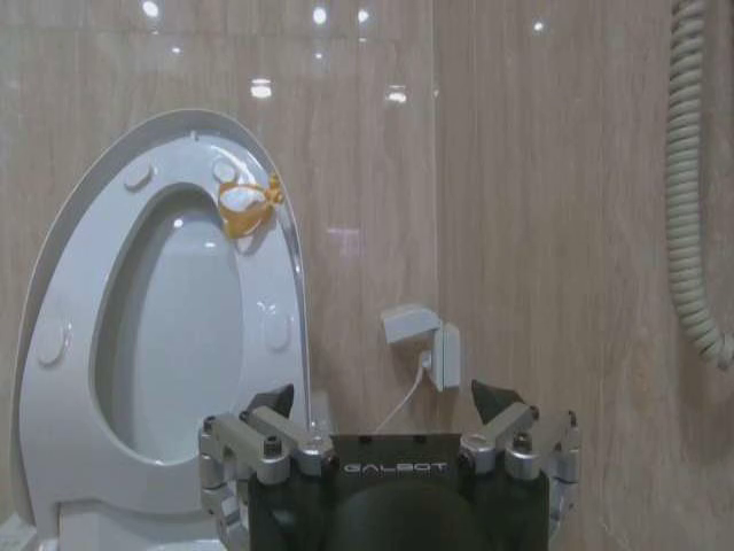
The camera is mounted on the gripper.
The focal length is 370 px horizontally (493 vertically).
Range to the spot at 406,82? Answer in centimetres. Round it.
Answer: That's 88 centimetres.
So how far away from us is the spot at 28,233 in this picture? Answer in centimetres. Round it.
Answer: Roughly 77 centimetres from the viewpoint.
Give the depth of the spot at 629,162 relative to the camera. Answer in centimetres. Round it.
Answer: 33 centimetres.
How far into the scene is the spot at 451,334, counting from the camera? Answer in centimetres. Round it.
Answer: 75 centimetres or so.
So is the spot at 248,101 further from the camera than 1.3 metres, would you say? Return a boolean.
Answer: false
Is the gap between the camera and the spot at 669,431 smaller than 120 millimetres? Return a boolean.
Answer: false
